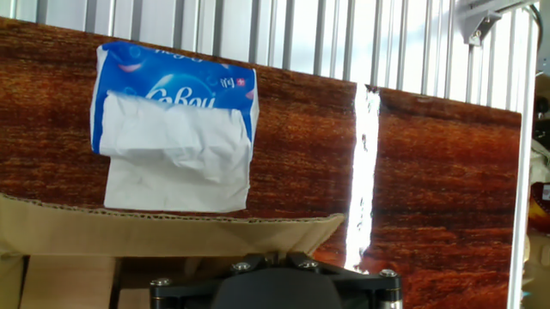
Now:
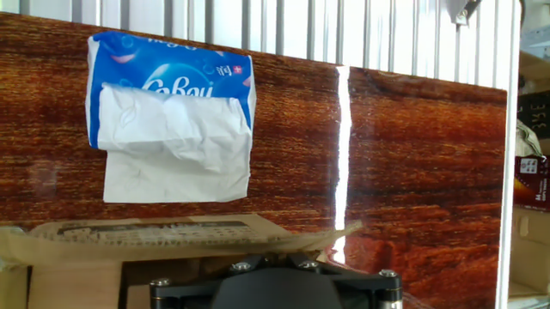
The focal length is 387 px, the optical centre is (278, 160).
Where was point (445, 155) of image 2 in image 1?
[454, 177]
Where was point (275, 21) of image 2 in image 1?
[283, 37]
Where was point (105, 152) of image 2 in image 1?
[108, 158]
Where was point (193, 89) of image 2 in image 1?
[196, 100]
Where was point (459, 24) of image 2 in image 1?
[472, 45]
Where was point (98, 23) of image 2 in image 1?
[109, 33]
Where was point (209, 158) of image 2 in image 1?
[208, 168]
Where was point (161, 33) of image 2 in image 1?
[171, 44]
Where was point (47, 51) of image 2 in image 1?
[59, 59]
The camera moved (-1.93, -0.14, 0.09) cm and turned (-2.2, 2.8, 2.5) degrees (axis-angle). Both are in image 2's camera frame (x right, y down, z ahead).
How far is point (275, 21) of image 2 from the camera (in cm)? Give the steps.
In image 1: (283, 37)
Lens distortion: small
With the camera's turn undone = (283, 37) rotated by (2.2, -2.8, -2.5) degrees = (258, 21)
Disparity in x = 258 − 275 = -17 px
Pixels from centre = 258 − 278 = -20 px
Depth = (focal length × move right − pixels from centre × move ahead) / disparity = (387 × (-1.93) − (-20) × 0.09) / (-17) = (-746.91 − (-1.8)) / (-17) = -745.11 / (-17) = 43.8 cm
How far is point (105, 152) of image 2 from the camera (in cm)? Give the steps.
In image 1: (108, 158)
Lens distortion: small
With the camera's turn undone = (108, 158) rotated by (2.2, -2.8, -2.5) degrees = (85, 151)
Disparity in x = 85 − 105 = -20 px
Pixels from centre = 85 − 278 = -193 px
Depth = (focal length × move right − pixels from centre × move ahead) / disparity = (387 × (-1.93) − (-193) × 0.09) / (-20) = (-746.91 − (-17.37)) / (-20) = -729.54 / (-20) = 36.5 cm
